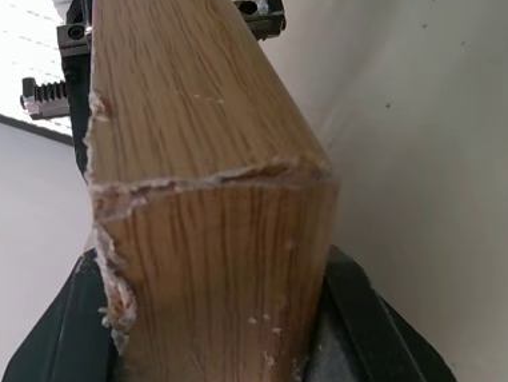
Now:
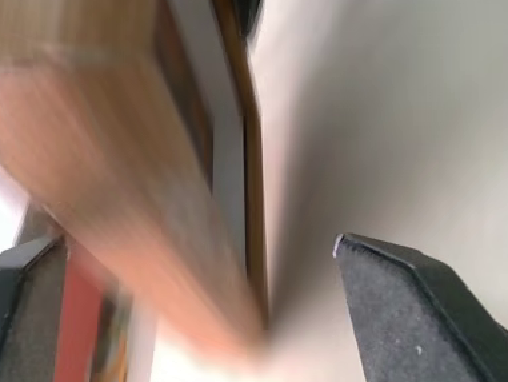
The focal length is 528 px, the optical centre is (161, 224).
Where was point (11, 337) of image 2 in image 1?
on the gripper
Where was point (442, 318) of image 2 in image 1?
on the gripper
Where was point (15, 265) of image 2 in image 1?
on the gripper
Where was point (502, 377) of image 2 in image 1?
on the gripper
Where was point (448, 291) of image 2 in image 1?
on the gripper
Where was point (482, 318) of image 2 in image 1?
on the gripper
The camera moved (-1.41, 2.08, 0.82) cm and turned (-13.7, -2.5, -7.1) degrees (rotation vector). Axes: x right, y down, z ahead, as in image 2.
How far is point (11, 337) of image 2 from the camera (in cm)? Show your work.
Same point in image 1: it moves with the camera, so can't triangulate
Depth ≈ 6.8 cm
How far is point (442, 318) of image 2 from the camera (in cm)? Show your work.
Same point in image 1: it moves with the camera, so can't triangulate
Depth ≈ 7.0 cm
